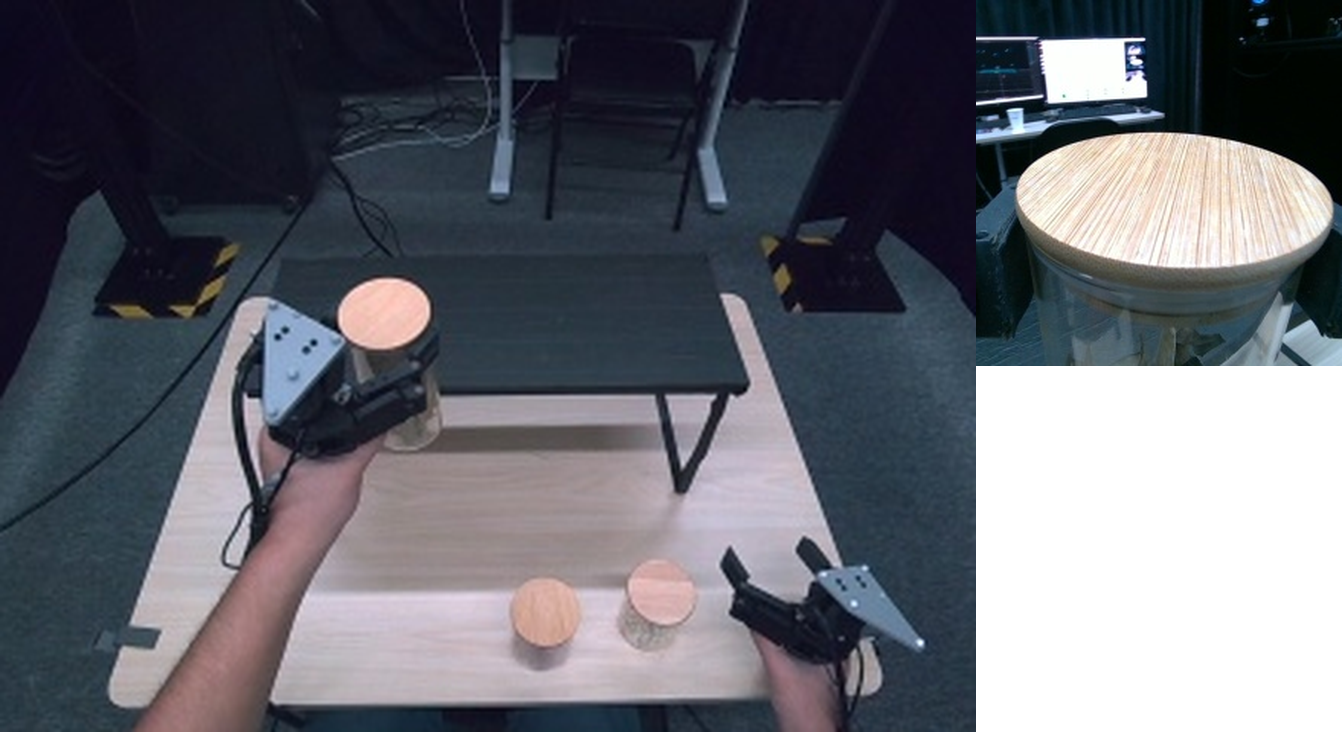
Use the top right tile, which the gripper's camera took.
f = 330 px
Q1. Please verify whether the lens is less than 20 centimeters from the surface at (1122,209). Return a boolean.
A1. True

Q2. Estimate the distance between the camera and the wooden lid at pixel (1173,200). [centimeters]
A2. From the viewpoint of this photo, the wooden lid at pixel (1173,200) is 7.4 centimeters away.

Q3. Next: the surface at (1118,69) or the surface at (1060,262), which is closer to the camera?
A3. The nearer to the camera, of the surface at (1118,69) and the surface at (1060,262), is the surface at (1060,262).

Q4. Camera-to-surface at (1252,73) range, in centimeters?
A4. From the viewpoint of this photo, the surface at (1252,73) is 153.6 centimeters away.

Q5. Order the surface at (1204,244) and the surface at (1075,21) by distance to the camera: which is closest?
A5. Between the surface at (1204,244) and the surface at (1075,21), the one closer to the camera is the surface at (1204,244).

